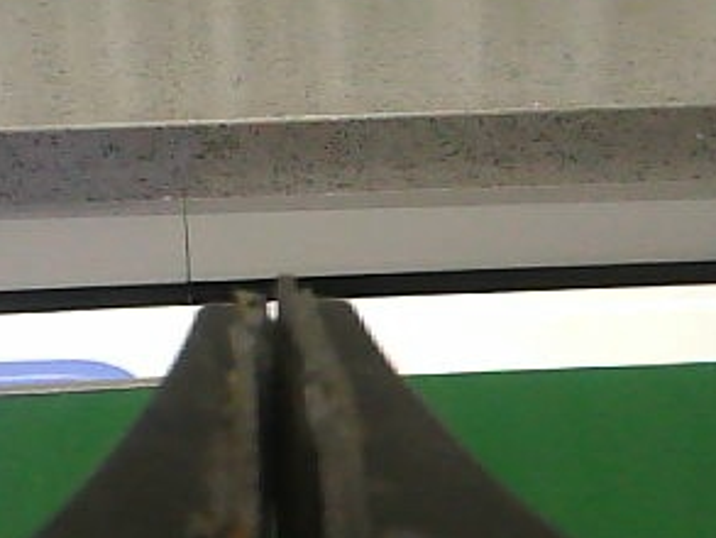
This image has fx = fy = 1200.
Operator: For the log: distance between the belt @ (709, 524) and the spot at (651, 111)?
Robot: 272 millimeters.
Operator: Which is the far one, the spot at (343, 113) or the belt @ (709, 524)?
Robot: The spot at (343, 113).
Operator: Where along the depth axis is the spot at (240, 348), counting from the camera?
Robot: 109 millimeters.
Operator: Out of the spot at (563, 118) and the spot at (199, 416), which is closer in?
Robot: The spot at (199, 416).
